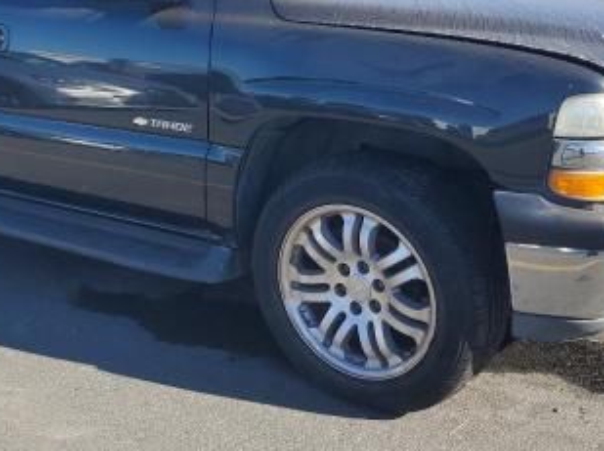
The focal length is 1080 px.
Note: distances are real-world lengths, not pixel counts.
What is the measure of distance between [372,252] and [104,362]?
1210 mm

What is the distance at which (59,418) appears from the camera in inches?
148

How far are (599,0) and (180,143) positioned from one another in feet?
5.28

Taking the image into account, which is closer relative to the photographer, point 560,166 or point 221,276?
point 560,166

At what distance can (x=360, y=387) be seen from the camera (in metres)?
3.80

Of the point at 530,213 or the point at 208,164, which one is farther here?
the point at 208,164

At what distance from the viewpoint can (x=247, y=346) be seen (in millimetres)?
4361

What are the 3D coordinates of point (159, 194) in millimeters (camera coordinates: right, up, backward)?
(-561, 123, -4221)

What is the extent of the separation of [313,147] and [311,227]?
1.11 feet

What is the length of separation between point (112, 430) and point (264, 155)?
1109 millimetres

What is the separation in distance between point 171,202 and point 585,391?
168cm

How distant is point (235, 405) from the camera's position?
388 cm

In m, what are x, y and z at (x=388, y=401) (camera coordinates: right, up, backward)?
(0.29, -0.60, -3.76)

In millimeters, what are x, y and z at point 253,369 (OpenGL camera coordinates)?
(-188, -549, -4152)

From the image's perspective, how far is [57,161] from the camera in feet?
14.7

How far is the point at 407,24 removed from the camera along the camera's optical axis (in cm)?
360

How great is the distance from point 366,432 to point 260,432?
0.35 metres

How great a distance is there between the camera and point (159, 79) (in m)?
4.05

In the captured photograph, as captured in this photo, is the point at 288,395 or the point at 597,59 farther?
the point at 288,395

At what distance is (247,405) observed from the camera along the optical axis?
3879mm

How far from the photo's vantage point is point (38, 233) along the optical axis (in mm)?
4567
